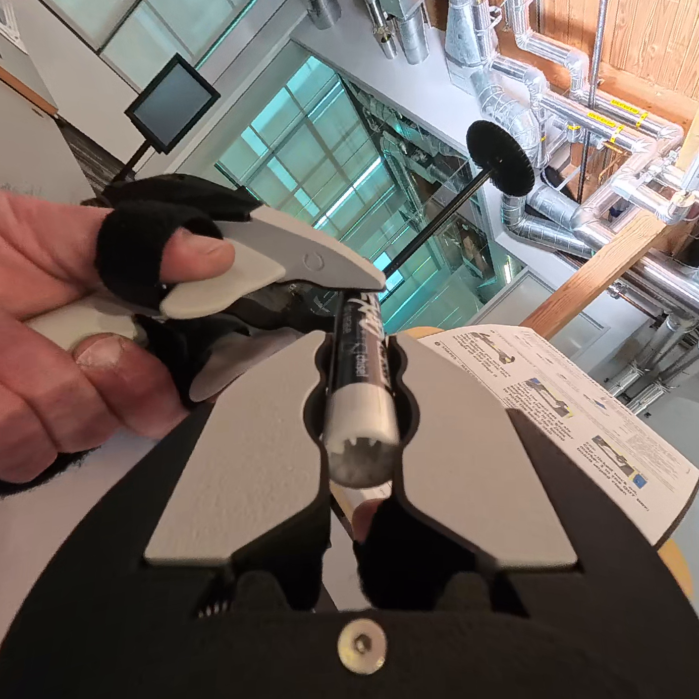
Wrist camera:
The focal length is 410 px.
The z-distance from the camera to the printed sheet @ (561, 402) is 0.44 m.
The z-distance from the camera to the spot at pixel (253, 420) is 0.09 m.
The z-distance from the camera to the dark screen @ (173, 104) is 1.63 m.
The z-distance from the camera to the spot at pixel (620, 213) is 3.15 m.
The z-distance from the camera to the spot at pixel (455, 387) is 0.10 m.
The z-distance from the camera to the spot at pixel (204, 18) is 4.43 m.
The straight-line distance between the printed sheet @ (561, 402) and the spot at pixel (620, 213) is 3.48 m.
